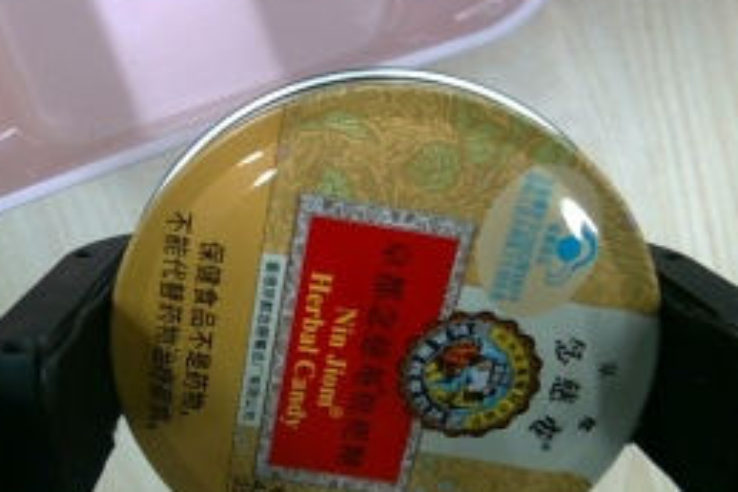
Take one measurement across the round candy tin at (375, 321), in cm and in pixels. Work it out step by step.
Physical span ~ 6.1 cm
Edge pixels: (112, 321), (656, 321)
Span in pixels = 656 - 112 = 544 px
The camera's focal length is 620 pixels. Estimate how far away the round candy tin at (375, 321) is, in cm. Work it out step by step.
Depth = focal length * physical span / span in pixels = 620 * 6.1 / 544 = 7.0 cm
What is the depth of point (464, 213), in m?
0.065
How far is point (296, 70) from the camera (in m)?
0.237
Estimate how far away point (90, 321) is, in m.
0.069
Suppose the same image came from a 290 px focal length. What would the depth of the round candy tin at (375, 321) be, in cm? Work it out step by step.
Depth = focal length * physical span / span in pixels = 290 * 6.1 / 544 = 3.3 cm
